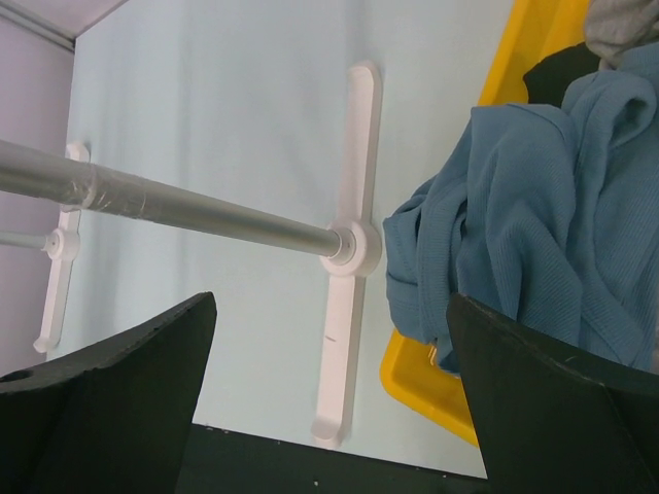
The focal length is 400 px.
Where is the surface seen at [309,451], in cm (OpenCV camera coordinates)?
(-2.5, 20.3, 40.3)

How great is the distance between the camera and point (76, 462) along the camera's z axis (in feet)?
0.231

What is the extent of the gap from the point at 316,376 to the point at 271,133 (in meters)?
0.282

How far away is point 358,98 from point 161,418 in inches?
14.22

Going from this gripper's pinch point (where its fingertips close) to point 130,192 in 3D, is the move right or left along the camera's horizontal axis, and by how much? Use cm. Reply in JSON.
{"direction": "left", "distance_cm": 10.5}

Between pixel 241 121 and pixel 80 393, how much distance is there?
0.482m

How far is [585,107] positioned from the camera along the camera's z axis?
0.220 meters

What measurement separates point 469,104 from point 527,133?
0.473ft

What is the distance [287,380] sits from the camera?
1.401 feet

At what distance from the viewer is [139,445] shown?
9.0 centimetres

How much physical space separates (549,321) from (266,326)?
1.029 feet

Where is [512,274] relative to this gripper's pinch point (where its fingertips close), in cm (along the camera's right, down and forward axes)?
(9.5, -0.4, 6.0)

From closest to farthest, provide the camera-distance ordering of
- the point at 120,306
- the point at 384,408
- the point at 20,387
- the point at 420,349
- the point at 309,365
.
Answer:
the point at 20,387 → the point at 420,349 → the point at 384,408 → the point at 309,365 → the point at 120,306

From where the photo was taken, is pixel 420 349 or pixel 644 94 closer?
pixel 644 94

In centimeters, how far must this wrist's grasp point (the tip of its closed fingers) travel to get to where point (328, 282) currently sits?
26.3

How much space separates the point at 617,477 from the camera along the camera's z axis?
0.064m

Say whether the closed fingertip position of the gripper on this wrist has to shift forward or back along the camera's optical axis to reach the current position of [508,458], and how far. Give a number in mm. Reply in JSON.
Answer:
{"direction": "back", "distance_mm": 53}

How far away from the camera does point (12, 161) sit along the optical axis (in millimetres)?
165

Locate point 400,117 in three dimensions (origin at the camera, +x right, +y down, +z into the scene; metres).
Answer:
(0.064, -0.127, 0.388)

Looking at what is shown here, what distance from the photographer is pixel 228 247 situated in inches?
19.56

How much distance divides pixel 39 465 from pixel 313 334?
0.356 metres

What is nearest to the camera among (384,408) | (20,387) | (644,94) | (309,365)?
(20,387)

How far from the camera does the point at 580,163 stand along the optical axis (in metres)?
0.221

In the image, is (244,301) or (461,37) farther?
(244,301)

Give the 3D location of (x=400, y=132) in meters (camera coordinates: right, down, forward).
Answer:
(0.063, -0.113, 0.386)

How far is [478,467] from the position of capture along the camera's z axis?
0.316 m
